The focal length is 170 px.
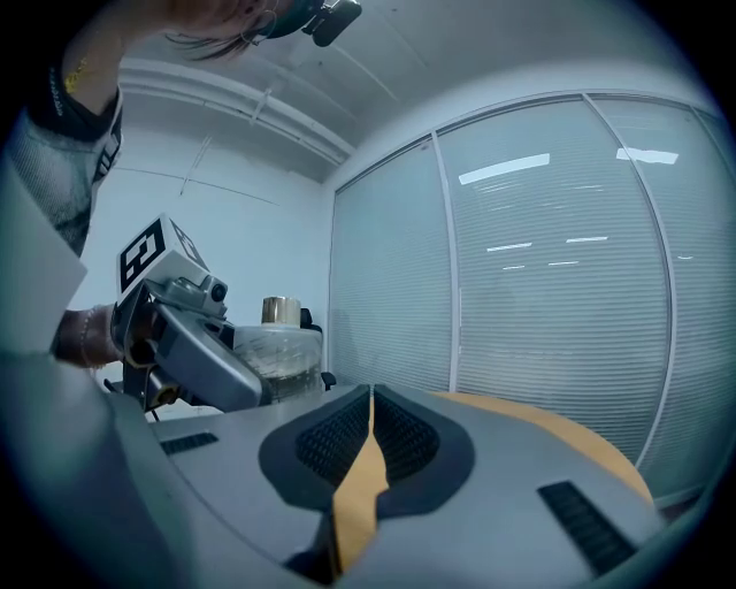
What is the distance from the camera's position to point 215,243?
110.9 cm

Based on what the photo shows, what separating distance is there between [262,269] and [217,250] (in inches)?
16.32

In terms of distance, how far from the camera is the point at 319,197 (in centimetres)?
181.2

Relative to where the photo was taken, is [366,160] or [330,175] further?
[330,175]

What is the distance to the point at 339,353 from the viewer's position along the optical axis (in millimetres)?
1414

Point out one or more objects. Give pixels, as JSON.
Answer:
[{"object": "container", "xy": [276, 345]}]

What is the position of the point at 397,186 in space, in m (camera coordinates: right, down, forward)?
(0.196, -0.797, 1.114)

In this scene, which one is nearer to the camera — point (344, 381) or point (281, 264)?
point (344, 381)

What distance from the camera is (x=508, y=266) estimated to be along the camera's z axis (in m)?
0.655

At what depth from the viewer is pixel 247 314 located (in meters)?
1.284

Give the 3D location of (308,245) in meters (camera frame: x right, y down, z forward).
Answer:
(-0.635, -0.548, 1.713)

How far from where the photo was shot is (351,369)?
1.313 m

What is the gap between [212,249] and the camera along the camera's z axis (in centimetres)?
109.0

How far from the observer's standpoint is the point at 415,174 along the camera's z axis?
101.5 centimetres

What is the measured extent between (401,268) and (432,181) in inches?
23.25

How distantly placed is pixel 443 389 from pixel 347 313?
87.1 centimetres

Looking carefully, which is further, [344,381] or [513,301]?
[344,381]

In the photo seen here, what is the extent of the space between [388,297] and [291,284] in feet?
3.233
